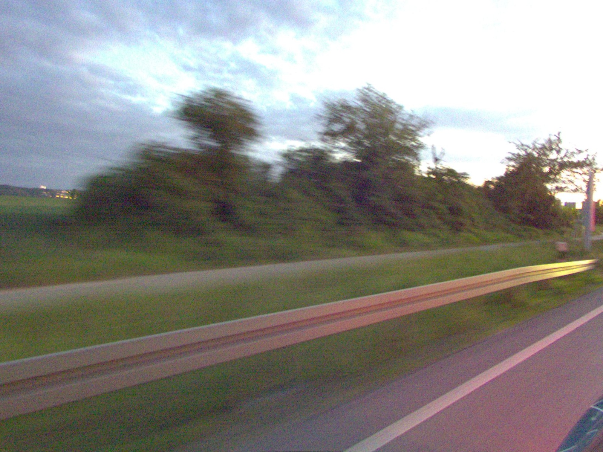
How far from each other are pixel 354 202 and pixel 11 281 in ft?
53.7

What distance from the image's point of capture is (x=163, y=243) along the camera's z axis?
452 inches

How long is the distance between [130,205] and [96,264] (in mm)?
5567

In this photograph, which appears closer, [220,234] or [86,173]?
[220,234]

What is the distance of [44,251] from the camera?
1024cm

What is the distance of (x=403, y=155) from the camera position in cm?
2195

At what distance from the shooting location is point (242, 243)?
12.5 metres

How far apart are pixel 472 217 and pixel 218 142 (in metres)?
20.0

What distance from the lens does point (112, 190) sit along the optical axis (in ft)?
48.9

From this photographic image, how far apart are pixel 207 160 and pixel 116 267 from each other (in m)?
6.47

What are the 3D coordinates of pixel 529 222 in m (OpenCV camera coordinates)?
(22.53, -0.34, 36.93)

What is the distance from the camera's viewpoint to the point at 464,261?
11.2 meters

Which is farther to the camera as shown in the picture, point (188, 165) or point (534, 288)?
point (188, 165)

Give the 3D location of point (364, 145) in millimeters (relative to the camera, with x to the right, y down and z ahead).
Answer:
(3585, -4402, 21182)

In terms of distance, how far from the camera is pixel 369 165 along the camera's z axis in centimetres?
2101

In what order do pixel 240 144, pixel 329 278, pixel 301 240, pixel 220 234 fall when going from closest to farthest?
pixel 329 278
pixel 220 234
pixel 301 240
pixel 240 144

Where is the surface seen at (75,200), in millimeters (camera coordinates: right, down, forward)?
(-8822, -971, 14622)

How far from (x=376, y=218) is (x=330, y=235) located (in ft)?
14.7

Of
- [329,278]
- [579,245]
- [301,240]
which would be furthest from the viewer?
[579,245]

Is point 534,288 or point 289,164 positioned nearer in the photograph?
point 534,288

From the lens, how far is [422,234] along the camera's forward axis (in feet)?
64.0

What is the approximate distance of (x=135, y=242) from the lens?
1172cm

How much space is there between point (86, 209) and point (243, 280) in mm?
9960
